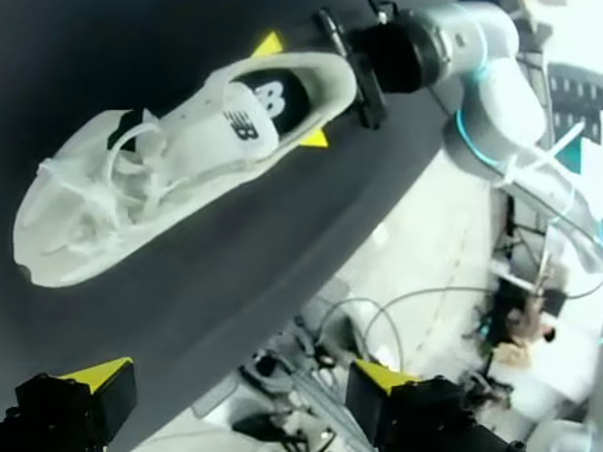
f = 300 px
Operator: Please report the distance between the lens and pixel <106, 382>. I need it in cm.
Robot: 6.8
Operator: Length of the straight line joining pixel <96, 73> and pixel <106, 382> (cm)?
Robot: 24.1
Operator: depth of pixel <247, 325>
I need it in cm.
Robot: 33.5
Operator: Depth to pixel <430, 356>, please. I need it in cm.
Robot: 279.8
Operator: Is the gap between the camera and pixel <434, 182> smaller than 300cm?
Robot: yep
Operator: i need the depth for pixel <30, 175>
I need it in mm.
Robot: 168
